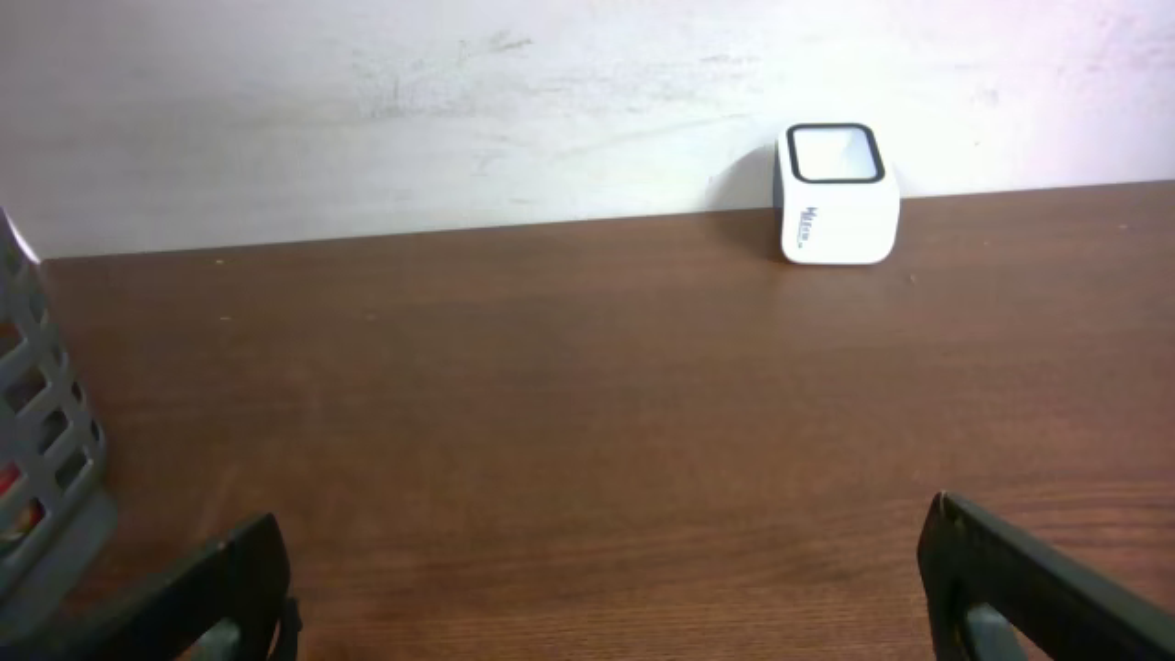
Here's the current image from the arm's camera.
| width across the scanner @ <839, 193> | 92 millimetres |
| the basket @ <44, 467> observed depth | 245 millimetres |
